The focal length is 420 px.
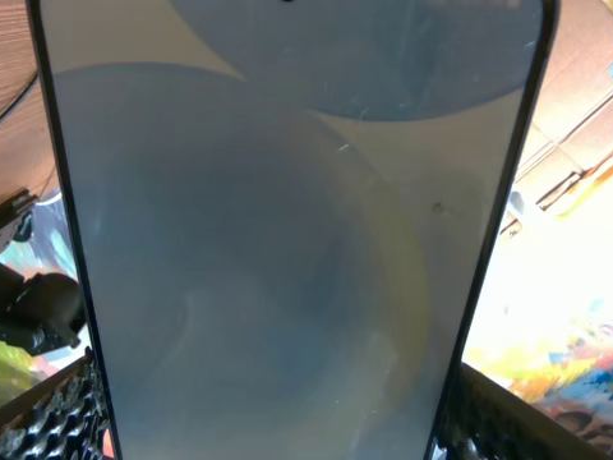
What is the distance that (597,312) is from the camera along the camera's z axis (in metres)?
1.04

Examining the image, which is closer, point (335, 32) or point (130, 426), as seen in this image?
point (335, 32)

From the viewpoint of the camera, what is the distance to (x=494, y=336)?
1.13m

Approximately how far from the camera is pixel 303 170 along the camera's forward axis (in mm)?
71

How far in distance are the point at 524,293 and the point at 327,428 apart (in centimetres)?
108.5

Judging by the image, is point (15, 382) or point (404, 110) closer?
point (404, 110)

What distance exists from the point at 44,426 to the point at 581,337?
1.28 m

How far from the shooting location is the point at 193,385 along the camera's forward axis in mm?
89

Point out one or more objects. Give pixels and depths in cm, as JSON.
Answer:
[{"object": "phone", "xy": [289, 230], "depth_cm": 7.6}]

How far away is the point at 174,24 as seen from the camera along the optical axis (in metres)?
0.06

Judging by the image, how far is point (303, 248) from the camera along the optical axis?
0.08 meters

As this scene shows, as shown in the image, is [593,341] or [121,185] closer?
[121,185]

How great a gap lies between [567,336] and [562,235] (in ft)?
1.01

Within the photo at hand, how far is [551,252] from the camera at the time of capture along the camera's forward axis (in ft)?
3.19

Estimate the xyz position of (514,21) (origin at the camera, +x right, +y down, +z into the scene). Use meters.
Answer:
(0.030, -0.031, 0.063)

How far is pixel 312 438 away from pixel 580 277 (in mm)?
1100

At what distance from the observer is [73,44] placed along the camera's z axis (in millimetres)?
62

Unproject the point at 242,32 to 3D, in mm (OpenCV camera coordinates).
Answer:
(-10, -30, 63)
